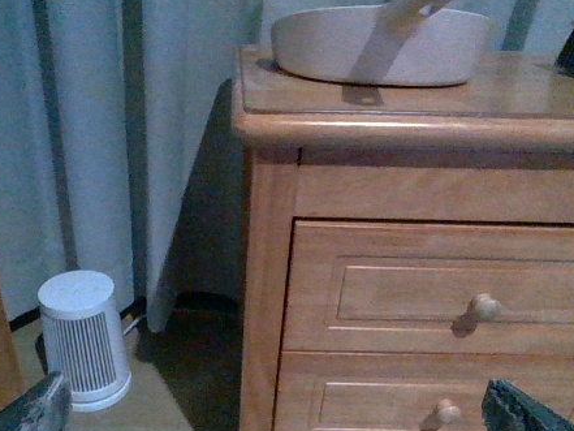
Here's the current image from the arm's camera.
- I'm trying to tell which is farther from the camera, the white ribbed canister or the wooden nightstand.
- the white ribbed canister
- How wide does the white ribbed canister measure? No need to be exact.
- 114 millimeters
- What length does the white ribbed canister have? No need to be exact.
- 218 millimeters
